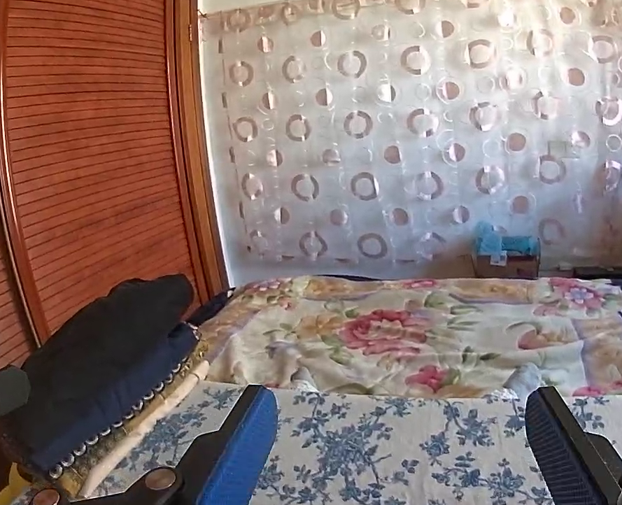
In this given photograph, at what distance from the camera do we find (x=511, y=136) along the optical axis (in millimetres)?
1758

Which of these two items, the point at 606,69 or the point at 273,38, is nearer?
the point at 606,69

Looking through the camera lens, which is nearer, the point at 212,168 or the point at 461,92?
the point at 461,92

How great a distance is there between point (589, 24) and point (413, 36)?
32.00 inches

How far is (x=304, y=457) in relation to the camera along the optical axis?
1.275ft

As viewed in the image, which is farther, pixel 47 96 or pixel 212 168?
pixel 212 168

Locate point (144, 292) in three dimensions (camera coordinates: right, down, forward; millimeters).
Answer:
(-183, 40, 453)

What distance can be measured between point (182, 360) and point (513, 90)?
70.92 inches

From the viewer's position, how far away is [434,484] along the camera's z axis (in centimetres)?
32.2

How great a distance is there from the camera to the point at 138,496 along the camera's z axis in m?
0.074

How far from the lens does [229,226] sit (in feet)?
7.619

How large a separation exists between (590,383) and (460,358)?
0.313 m

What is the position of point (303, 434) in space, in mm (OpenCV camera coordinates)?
(-13, 183, 422)

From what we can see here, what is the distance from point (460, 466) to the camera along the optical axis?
1.098 ft

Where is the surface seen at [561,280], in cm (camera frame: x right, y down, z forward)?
(80.7, 8.5, 125.9)

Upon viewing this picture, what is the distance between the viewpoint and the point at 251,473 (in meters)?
0.100

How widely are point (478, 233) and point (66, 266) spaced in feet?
5.524

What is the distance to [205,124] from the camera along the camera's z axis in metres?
2.203

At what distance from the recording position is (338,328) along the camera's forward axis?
1242 mm

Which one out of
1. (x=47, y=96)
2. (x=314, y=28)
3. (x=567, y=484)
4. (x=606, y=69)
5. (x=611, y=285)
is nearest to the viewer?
(x=567, y=484)

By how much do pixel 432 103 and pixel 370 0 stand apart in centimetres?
58.3

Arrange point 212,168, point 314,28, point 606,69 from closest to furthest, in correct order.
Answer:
point 606,69
point 314,28
point 212,168

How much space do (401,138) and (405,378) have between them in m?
1.295
